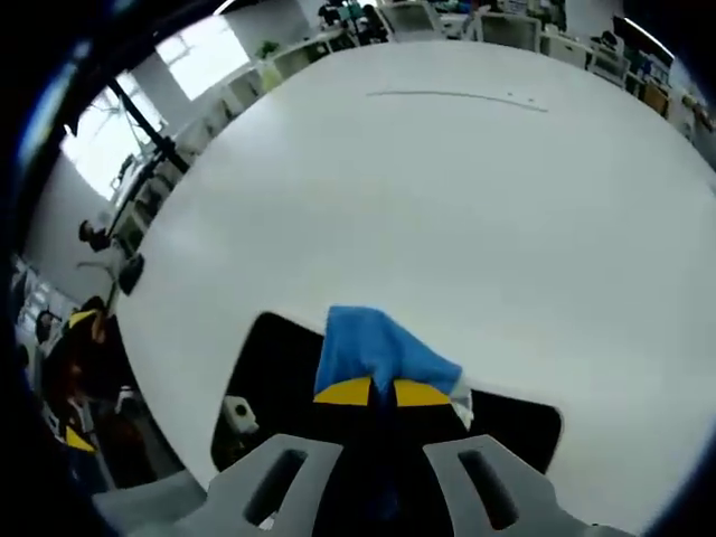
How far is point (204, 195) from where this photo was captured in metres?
0.32

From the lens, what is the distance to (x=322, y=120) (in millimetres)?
310

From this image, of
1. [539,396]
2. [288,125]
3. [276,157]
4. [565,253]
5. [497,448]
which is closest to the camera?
[497,448]

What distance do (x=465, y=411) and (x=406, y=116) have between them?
0.32m

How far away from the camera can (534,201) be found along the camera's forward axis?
0.16m

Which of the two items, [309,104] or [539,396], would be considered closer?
[539,396]

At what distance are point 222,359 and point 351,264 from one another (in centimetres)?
14.4

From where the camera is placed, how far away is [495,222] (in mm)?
162

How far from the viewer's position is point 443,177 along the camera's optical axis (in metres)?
0.19

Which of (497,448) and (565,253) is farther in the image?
(565,253)

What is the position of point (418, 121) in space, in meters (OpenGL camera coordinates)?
(0.062, 0.188, -0.245)

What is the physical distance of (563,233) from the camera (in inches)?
5.56

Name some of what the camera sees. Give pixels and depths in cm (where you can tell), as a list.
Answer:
- mirror [269,369]
- table [448,201]: 18.1 cm
- blue cloth [375,348]: 11.4 cm

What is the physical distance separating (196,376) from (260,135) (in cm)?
41.1

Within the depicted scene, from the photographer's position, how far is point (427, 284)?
155 mm

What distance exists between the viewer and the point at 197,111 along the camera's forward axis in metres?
2.68

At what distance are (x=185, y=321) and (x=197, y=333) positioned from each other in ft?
0.12

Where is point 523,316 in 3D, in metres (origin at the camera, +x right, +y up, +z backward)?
(0.100, -0.028, -0.128)
